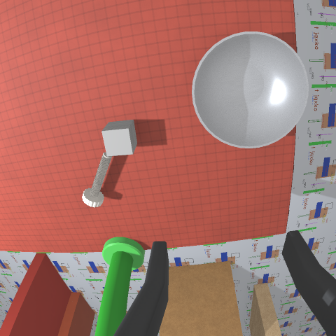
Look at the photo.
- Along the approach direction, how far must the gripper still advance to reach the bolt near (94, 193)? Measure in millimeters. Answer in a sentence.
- Only counting the approach direction, the bolt near (94, 193) is forward of the fingertip plane by 270 mm.
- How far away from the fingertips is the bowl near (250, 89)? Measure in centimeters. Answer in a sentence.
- Measured at the fingertips, my distance to the bowl near (250, 89) is 29.8 cm.
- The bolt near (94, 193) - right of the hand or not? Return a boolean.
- False
